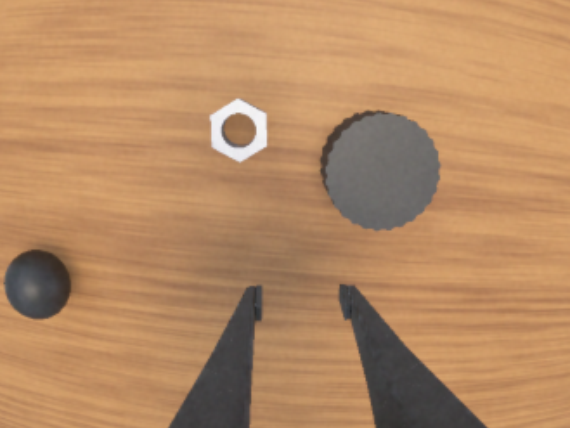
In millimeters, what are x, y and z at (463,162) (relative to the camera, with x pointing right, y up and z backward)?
(96, 27, -210)

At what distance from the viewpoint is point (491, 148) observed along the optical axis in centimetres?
20.8

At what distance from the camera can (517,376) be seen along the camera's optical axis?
0.256 m

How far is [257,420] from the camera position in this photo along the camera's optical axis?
0.258 m

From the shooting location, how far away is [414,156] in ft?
0.604

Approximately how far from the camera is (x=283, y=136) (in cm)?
20.4

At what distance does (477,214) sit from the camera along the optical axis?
219 millimetres

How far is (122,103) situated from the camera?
0.646ft

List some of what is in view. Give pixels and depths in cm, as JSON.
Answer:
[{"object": "cap", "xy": [380, 168], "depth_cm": 18.5}, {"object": "nut", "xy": [229, 148], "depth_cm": 19.2}, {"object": "ball", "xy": [37, 285], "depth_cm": 18.8}]

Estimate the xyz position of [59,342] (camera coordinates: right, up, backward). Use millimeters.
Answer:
(-146, -87, -239)

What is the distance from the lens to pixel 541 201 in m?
0.218
